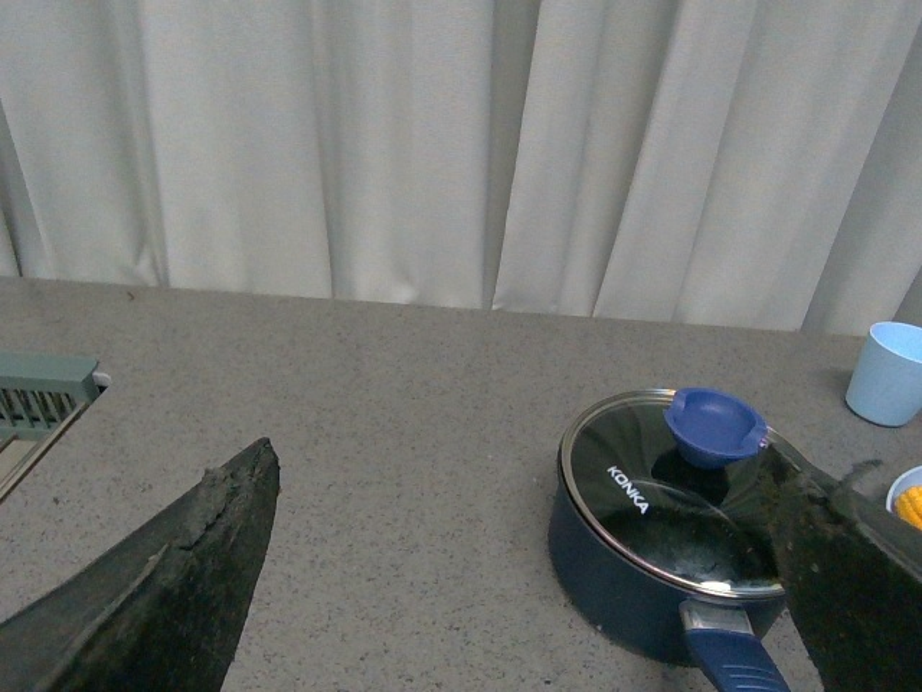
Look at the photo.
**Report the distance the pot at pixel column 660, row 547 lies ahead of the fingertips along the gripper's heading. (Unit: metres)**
0.145 metres

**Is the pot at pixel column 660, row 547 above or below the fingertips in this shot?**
Below

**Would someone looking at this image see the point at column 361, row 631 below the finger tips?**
Yes

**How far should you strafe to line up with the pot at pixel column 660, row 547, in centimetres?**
Right by 10.2 centimetres

